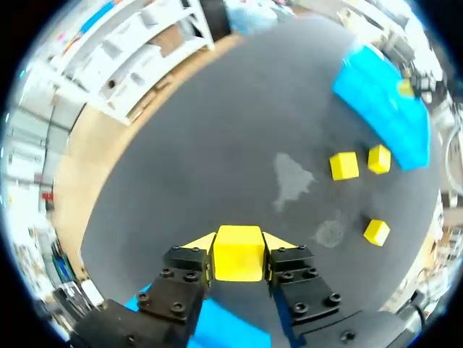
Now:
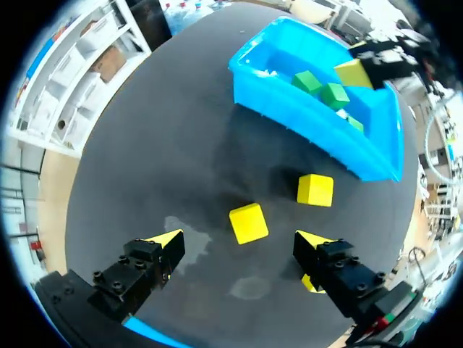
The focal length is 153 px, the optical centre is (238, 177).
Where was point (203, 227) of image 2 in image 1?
[309, 167]
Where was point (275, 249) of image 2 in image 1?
[353, 199]
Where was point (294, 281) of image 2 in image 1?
[359, 234]
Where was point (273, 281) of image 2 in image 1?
[347, 230]
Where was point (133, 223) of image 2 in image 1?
[240, 154]
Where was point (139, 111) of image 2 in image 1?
[256, 73]
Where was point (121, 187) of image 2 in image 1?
[234, 122]
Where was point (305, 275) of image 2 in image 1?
[367, 229]
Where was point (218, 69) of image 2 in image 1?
[317, 66]
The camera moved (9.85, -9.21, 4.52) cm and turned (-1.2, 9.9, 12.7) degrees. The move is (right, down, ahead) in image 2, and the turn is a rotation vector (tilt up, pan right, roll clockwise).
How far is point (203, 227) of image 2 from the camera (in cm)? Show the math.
Match in image 1: (309, 167)
Lens distortion: too large to triangulate
Depth ≈ 16.4 cm
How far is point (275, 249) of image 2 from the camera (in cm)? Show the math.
Match in image 1: (353, 199)
Lens distortion: too large to triangulate
Depth ≈ 16.3 cm
